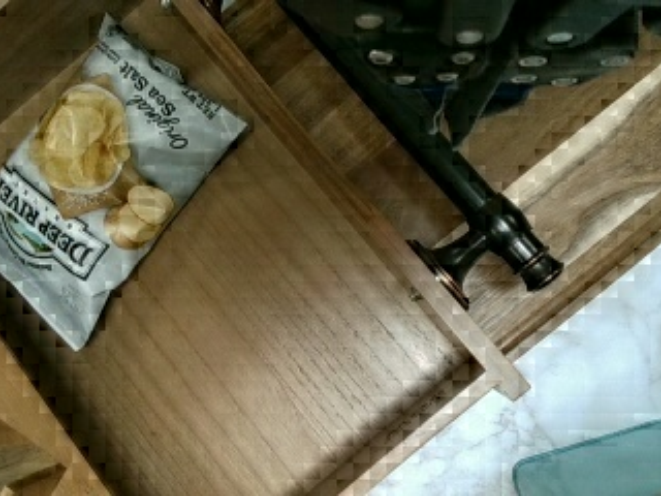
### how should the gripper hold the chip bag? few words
Gently, to avoid crushing the chips

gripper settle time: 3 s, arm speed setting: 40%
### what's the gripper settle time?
3 s

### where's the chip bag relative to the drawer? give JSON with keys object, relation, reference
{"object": "chip bag", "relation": "in", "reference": "drawer"}

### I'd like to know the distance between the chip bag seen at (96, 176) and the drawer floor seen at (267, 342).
6.0 inches

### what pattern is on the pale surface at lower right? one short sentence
It has grey, marble-like veining.

